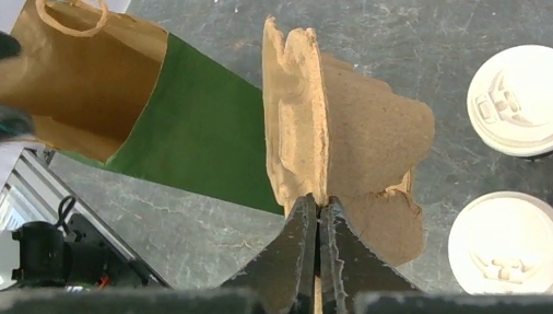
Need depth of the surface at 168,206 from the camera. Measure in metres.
It's roughly 0.690 m from the lens.

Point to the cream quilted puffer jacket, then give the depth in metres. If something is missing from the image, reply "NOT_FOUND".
NOT_FOUND

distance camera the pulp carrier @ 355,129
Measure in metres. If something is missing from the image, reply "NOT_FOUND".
0.146 m or so.

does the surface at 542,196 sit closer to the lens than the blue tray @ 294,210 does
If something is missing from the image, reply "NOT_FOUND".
NOT_FOUND

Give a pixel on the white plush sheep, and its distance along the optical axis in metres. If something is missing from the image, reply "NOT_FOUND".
NOT_FOUND

